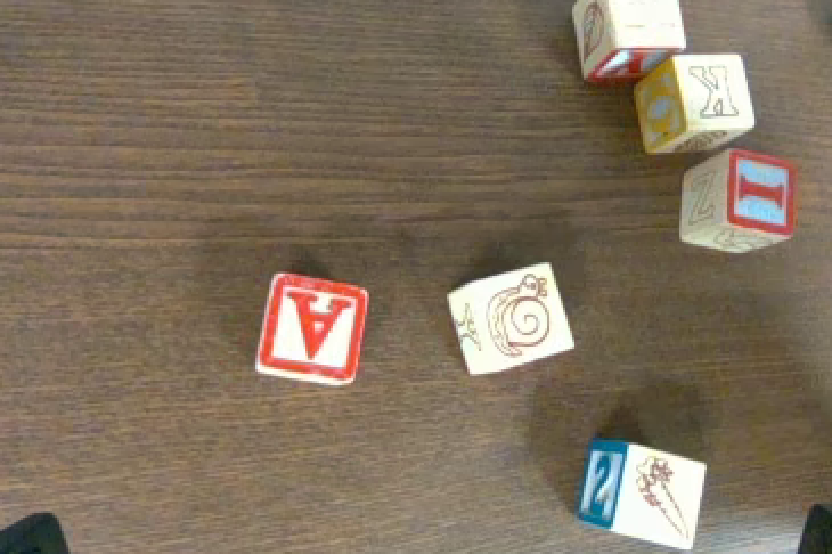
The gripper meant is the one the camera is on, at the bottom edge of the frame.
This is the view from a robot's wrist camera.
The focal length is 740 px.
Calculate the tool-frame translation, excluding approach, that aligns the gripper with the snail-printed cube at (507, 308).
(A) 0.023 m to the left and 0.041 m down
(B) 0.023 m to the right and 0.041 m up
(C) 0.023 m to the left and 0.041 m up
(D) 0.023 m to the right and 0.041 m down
(D)
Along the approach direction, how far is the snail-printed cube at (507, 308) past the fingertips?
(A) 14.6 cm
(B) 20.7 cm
(A)
